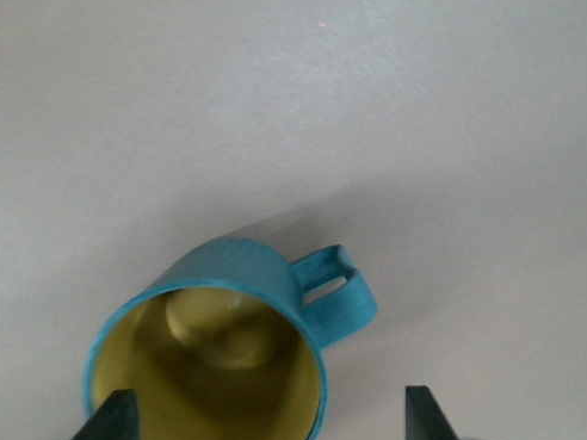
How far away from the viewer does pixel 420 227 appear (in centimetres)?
24.1

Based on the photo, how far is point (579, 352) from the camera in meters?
0.25

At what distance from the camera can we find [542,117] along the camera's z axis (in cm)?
23.4

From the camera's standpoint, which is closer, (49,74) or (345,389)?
(49,74)

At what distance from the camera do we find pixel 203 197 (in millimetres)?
236

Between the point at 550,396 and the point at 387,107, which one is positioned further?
the point at 550,396

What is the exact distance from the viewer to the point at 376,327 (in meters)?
0.25

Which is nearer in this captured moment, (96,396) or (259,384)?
(96,396)

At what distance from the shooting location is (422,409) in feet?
0.42

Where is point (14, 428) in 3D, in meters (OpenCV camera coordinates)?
(-0.153, 0.115, 0.252)

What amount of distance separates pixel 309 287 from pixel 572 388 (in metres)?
0.16

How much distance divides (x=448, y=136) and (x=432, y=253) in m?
0.06

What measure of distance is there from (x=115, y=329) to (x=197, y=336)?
72 mm

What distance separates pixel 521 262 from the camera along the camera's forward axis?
0.802ft

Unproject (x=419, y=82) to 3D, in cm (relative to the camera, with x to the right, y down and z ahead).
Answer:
(6.3, -6.9, 23.0)

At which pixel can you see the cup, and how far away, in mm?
(217,382), 232 mm

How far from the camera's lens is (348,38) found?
0.745 ft
